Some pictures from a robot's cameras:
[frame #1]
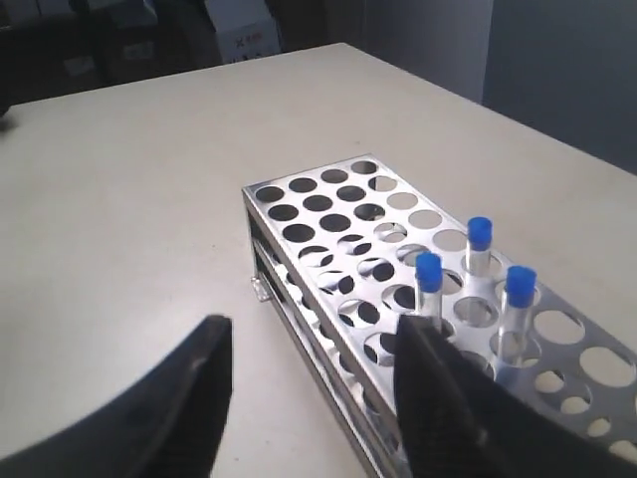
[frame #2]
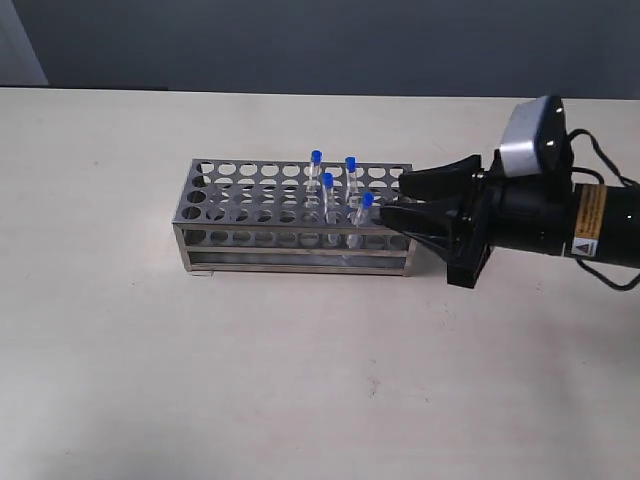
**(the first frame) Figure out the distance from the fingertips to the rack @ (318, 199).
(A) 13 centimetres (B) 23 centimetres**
B

